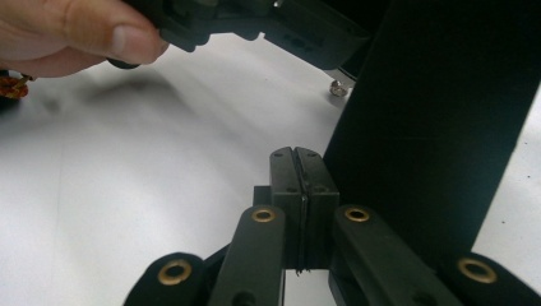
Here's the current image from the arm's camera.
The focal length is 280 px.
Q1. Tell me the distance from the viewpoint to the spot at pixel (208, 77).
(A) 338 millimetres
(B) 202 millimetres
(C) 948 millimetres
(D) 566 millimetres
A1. (B) 202 millimetres

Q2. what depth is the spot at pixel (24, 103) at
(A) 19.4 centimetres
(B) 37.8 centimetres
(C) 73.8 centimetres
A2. (A) 19.4 centimetres

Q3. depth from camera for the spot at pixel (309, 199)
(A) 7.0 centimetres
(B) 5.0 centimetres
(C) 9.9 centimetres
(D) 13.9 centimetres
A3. (A) 7.0 centimetres

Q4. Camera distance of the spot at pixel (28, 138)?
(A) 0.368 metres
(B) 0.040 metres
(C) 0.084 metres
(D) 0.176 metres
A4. (D) 0.176 metres

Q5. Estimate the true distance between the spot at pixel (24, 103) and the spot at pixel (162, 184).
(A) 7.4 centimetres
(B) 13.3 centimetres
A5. (B) 13.3 centimetres

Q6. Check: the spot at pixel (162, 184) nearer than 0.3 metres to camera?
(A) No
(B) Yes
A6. (B) Yes

